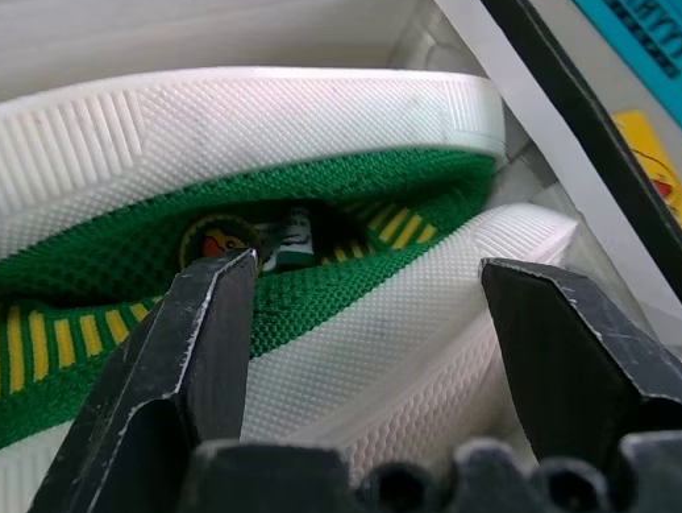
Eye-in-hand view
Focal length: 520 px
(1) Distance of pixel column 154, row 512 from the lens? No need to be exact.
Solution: I'd estimate 0.06 meters.
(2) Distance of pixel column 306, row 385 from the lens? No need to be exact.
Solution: I'd estimate 0.10 meters.
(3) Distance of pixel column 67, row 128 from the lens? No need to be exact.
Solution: I'd estimate 0.10 meters.
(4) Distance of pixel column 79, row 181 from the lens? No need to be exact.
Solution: I'd estimate 0.10 meters.
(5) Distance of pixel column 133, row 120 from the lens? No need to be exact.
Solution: I'd estimate 0.10 meters.
